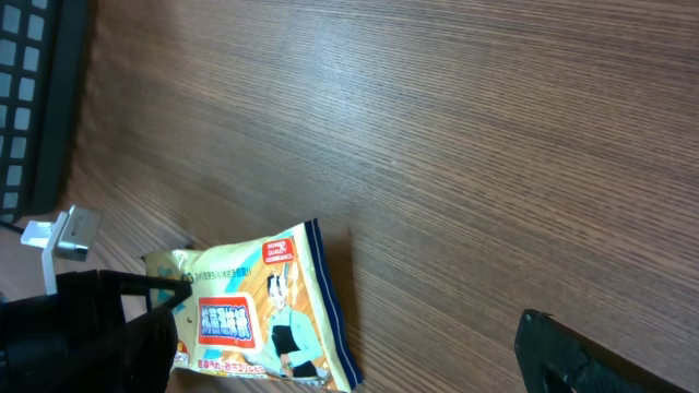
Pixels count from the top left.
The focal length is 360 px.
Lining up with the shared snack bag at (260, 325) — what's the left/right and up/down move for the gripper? 7.4 cm left and 15.4 cm down, then it's aligned.
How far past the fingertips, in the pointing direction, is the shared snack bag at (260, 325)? About 15.5 cm.
